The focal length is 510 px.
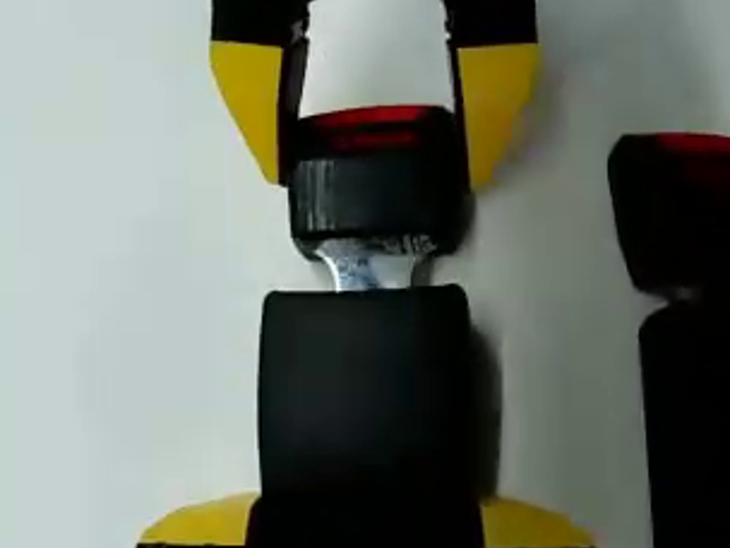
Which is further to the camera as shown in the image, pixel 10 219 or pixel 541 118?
pixel 10 219

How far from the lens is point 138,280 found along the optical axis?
0.539 feet

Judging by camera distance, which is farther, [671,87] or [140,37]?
[140,37]

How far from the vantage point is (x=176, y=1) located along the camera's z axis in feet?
0.729

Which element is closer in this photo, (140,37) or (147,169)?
(147,169)

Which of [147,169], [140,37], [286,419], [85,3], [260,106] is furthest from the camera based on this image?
[85,3]

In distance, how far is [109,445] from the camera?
14.4 cm

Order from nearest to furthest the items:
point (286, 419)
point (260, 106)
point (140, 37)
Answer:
point (286, 419), point (260, 106), point (140, 37)

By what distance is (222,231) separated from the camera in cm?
16.5

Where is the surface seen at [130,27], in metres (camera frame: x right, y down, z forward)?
(-0.122, -0.126, 0.221)

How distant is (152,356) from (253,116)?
0.082 metres

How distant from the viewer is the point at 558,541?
79 mm

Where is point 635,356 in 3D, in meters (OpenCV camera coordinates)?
(0.077, 0.024, 0.130)

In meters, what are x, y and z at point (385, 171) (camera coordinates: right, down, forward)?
(0.006, -0.028, 0.137)

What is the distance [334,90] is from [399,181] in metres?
0.065

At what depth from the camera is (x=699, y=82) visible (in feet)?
0.521

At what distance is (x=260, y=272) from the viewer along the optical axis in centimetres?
15.8

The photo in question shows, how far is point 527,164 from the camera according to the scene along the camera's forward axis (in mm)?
157

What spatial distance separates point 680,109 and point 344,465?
0.167 m

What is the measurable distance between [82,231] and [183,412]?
0.086m

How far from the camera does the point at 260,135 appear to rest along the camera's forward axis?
0.140 m

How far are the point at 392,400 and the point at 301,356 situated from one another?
0.076 feet

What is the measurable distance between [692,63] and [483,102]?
11.6 cm
